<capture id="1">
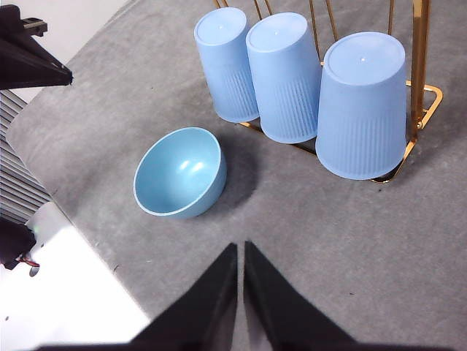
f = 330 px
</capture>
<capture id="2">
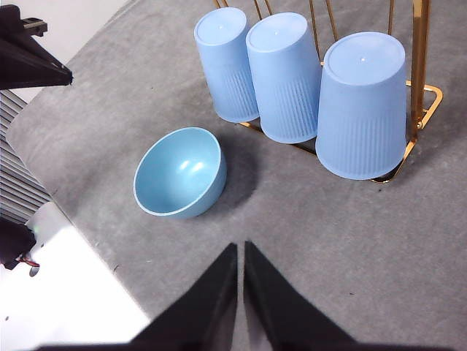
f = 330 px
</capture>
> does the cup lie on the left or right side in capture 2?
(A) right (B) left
A
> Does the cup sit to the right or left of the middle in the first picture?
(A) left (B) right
B
